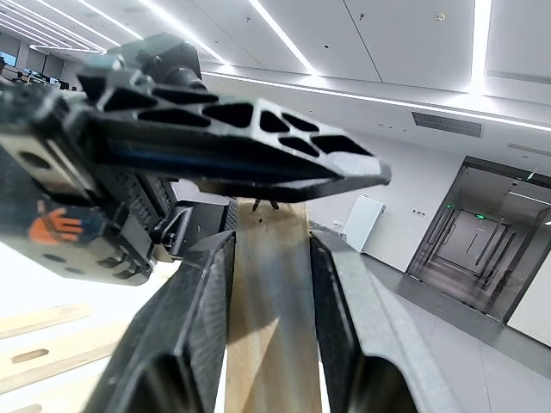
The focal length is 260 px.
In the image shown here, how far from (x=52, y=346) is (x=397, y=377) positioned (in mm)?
376

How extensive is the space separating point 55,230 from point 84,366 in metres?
0.296

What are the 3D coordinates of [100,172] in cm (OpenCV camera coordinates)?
(-5.7, -1.6, 8.6)

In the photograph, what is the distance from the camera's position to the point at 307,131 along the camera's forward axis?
0.081 metres

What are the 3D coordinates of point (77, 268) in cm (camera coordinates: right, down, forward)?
(-7.7, 1.8, 10.2)

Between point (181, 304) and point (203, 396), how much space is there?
22mm

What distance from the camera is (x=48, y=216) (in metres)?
0.083

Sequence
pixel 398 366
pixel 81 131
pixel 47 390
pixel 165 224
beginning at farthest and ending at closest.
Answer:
pixel 47 390 → pixel 165 224 → pixel 81 131 → pixel 398 366

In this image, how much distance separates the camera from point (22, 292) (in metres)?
0.352

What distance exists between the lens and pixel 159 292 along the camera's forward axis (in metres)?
0.064

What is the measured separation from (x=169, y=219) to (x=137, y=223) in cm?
2.7

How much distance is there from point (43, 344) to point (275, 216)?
13.62 inches

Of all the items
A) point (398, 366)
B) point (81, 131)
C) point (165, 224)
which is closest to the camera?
point (398, 366)

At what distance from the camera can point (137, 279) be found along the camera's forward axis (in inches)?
4.83

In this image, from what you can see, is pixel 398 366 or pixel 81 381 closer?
pixel 398 366

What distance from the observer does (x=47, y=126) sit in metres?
0.068

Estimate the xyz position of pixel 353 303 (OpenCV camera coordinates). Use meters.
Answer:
(0.019, 0.019, 0.061)

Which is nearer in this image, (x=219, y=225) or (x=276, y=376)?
(x=276, y=376)

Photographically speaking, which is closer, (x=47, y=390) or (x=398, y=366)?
(x=398, y=366)

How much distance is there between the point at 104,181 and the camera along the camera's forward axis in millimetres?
89

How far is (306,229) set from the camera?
0.312 feet

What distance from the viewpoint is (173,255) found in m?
0.136

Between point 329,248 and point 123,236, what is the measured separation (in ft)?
0.250
